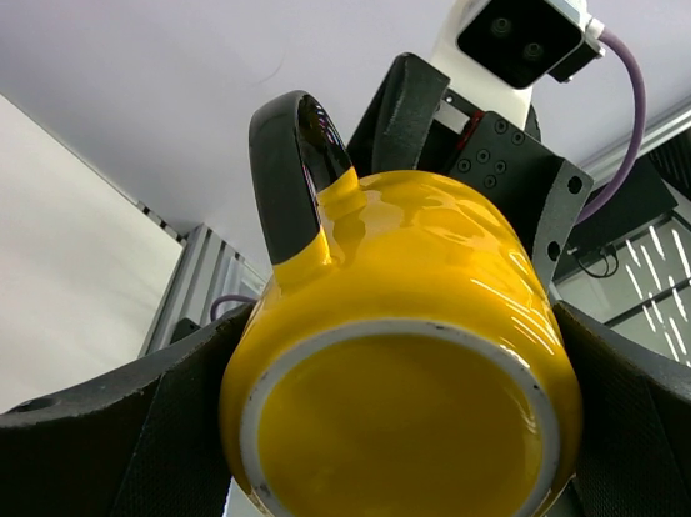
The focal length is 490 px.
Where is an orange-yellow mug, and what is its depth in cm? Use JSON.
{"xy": [401, 398], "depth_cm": 10.4}
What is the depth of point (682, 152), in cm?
430.8
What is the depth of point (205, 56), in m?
0.623
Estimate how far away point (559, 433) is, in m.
0.104
